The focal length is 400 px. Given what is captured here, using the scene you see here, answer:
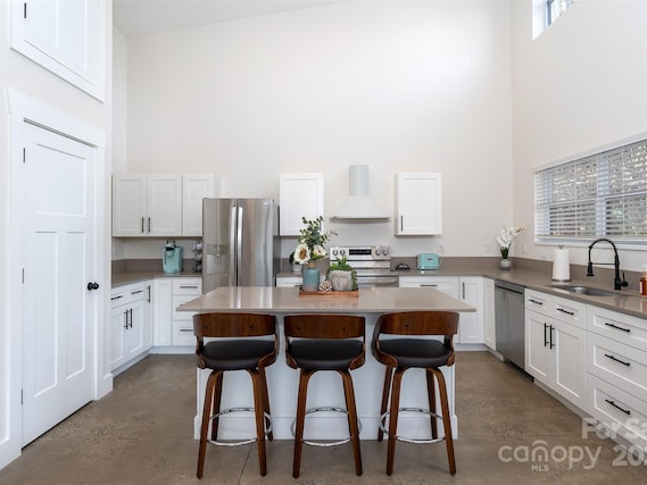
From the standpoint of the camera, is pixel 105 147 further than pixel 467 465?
Yes

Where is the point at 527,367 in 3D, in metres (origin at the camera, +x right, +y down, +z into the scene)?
(1.86, 1.14, 3.60)

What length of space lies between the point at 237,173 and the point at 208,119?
789 millimetres

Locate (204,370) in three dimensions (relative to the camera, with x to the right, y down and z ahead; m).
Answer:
(-0.76, 0.82, 2.58)

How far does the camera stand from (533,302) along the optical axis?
136 inches

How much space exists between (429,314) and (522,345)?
83.3 inches

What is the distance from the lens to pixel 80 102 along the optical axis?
311 centimetres

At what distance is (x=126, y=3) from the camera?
455 cm

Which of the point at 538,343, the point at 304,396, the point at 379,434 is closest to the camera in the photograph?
the point at 304,396

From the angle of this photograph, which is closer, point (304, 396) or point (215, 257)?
point (304, 396)

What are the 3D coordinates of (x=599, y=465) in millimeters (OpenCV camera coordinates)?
(1604, 1293, 2268)

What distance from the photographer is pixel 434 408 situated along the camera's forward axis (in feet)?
8.28

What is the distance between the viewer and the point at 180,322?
14.9 ft

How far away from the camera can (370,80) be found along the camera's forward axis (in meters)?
5.16

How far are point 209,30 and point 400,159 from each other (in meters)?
2.99

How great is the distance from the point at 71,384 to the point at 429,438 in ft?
8.49

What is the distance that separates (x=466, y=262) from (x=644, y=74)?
108 inches

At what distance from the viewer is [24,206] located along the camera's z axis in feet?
8.36

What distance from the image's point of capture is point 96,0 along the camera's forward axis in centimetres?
329

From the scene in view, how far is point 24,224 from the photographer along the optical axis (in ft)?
8.37

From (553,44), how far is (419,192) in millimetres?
2052

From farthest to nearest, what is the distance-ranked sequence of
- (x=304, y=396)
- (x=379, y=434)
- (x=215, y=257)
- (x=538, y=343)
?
(x=215, y=257)
(x=538, y=343)
(x=379, y=434)
(x=304, y=396)
